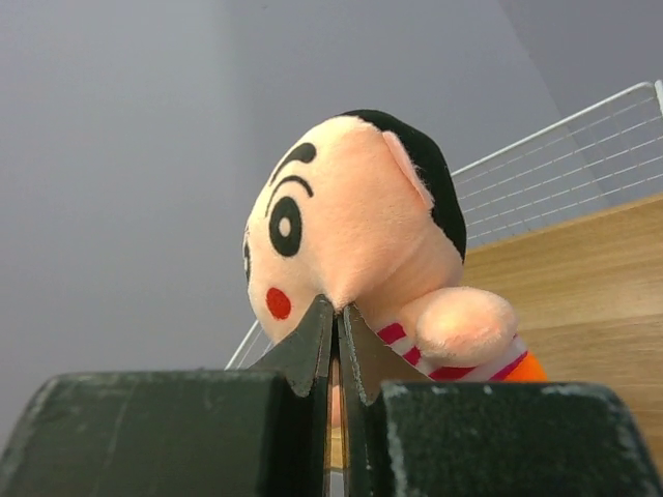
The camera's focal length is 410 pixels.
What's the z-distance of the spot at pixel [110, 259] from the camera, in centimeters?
~54.3 cm
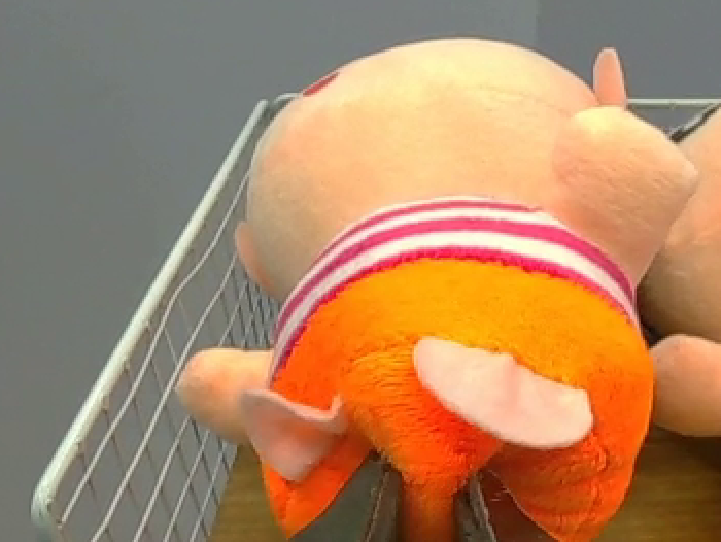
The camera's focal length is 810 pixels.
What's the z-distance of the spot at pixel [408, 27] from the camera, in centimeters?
~63.2 cm
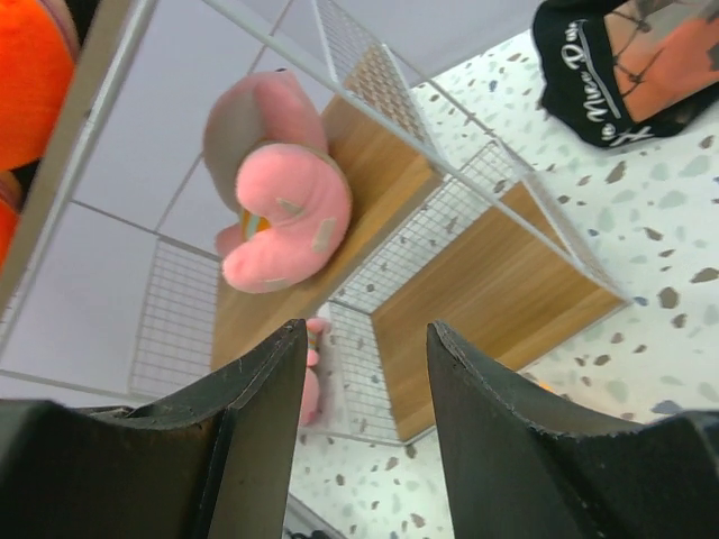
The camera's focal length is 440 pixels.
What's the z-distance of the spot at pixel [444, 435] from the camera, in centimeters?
~11.6 cm
